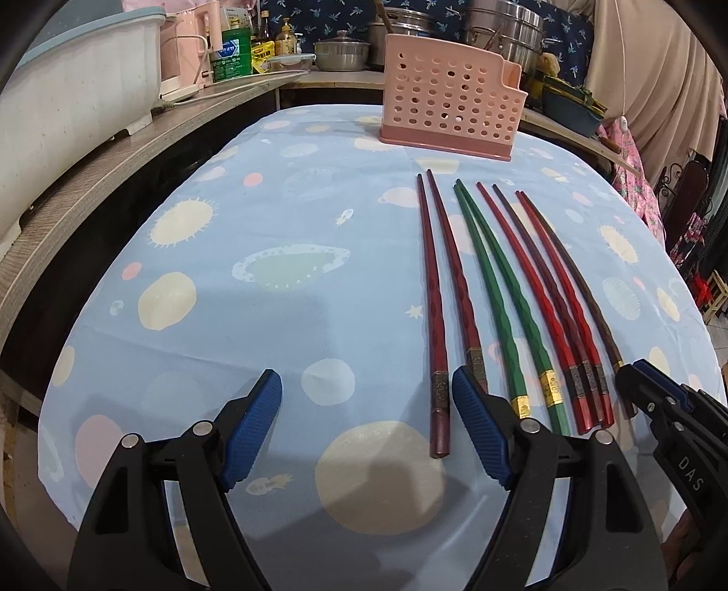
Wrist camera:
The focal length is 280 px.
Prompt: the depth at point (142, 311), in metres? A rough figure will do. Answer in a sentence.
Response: Seen from the camera, point (142, 311) lies at a depth of 0.14 m.

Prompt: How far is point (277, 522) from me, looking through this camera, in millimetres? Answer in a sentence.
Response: From the viewpoint of this photo, point (277, 522) is 82 mm away.

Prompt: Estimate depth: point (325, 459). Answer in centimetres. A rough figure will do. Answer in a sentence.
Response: From the viewpoint of this photo, point (325, 459) is 10 cm away.

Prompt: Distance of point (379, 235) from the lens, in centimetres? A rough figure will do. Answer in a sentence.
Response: Measured from the camera, point (379, 235) is 19 cm away.

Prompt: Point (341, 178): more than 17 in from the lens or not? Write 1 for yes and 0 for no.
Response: 0

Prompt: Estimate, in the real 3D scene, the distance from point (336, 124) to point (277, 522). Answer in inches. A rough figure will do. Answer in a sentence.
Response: A straight line from point (336, 124) to point (277, 522) would be 18 in long.

